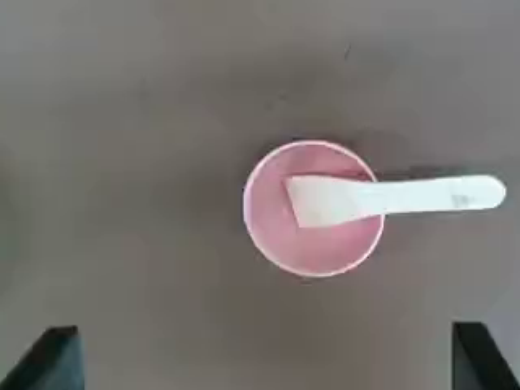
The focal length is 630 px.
**Is the gripper going to be short of the pink bowl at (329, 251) even after moving 200 mm in the direction it points?
1. Yes
2. No**
1

**Test item: indicate whether the pink bowl is located left or right of the gripper.
1. left
2. right**
2

